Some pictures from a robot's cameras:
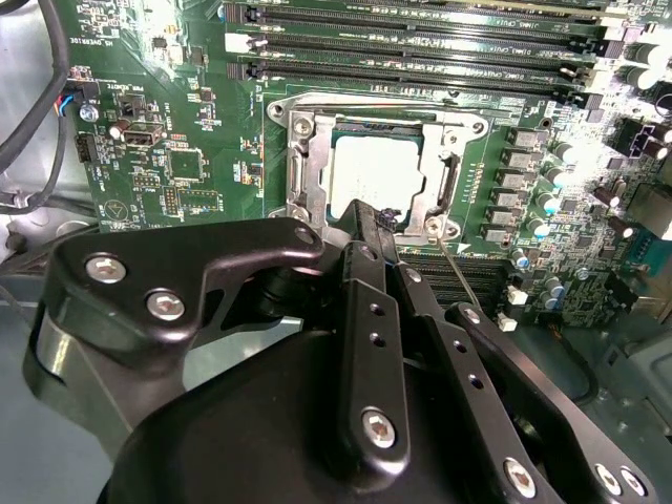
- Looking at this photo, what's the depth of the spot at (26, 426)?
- 17.7 centimeters, roughly.
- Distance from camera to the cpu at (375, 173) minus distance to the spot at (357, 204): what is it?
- 4.1 centimeters farther.
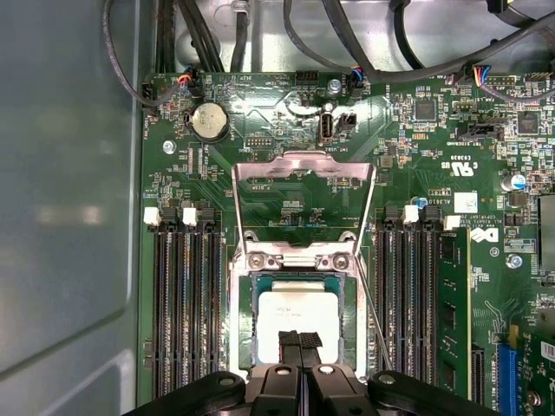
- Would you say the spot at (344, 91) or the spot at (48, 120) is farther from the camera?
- Looks like the spot at (344, 91).
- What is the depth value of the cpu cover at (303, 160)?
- I'd say 13.8 centimeters.
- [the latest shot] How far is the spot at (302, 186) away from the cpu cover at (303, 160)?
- ~5.7 centimeters
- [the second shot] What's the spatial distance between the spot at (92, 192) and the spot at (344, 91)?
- It's about 14.3 centimeters.
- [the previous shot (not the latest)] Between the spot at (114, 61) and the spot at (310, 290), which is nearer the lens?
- The nearer one is the spot at (310, 290).
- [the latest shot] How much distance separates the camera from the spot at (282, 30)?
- The camera is 21.2 centimeters from the spot at (282, 30).
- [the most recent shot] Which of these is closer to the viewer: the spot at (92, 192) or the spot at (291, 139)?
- I'd say the spot at (92, 192).
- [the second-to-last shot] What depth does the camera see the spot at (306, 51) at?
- Around 17.5 centimeters.
